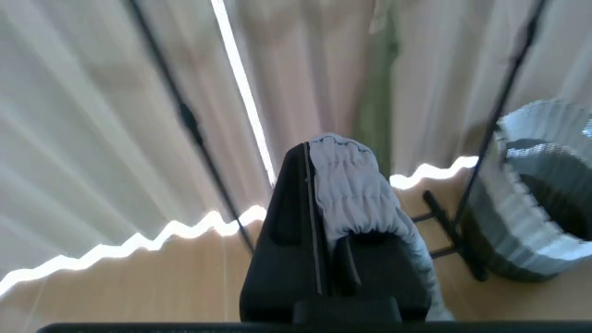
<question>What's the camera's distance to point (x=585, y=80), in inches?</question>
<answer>Approximately 43 in.</answer>
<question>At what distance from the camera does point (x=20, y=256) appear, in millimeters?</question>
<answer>Maybe 1235 mm.</answer>
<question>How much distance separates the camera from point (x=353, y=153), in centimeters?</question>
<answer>I'd estimate 12 cm.</answer>
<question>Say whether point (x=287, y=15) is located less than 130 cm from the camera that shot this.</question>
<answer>yes</answer>
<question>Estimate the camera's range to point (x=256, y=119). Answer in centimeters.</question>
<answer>About 97 cm from the camera.</answer>
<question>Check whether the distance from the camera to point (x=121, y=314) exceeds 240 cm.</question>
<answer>no</answer>
